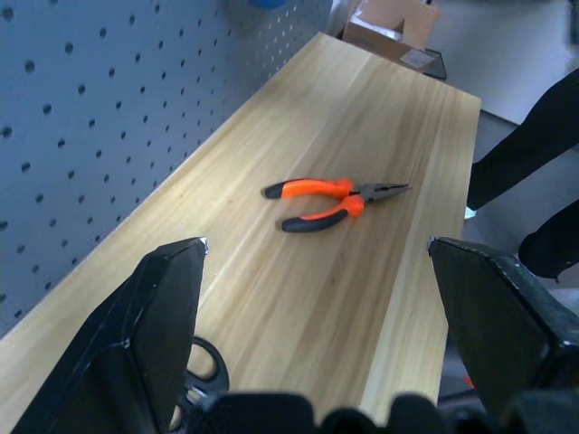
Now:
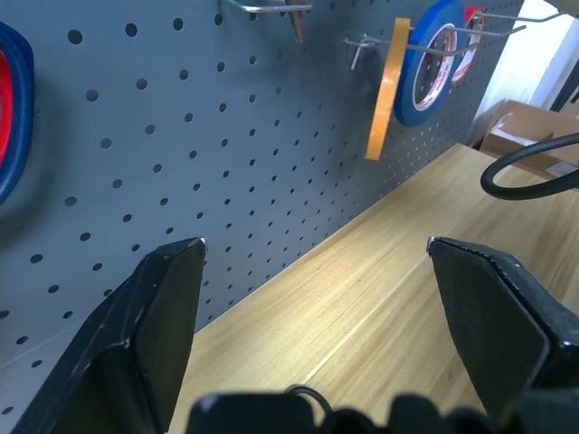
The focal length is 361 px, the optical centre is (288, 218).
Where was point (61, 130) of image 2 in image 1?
out of view
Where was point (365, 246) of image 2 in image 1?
[231, 161]
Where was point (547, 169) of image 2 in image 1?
[401, 57]
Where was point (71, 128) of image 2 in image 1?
out of view
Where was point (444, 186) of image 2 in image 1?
[309, 82]
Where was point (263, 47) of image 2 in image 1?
out of view
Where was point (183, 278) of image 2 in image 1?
on the gripper
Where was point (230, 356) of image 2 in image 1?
hidden
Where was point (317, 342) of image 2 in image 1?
hidden
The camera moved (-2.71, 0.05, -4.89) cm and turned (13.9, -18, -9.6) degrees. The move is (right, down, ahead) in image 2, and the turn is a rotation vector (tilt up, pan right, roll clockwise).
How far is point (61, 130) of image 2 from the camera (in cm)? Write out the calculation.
In image 1: out of view, so can't triangulate
Depth by eye ≈ 15.9 cm
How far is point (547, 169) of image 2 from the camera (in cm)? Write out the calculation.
In image 1: (401, 57)
Lens distortion: small
Corrected for the turn = (401, 57) rotated by (-13.9, 18, 9.6) degrees = (551, 168)
Disparity in x = 551 - 547 = 4 px, too small to triangulate
Depth by eye ≈ 88.2 cm
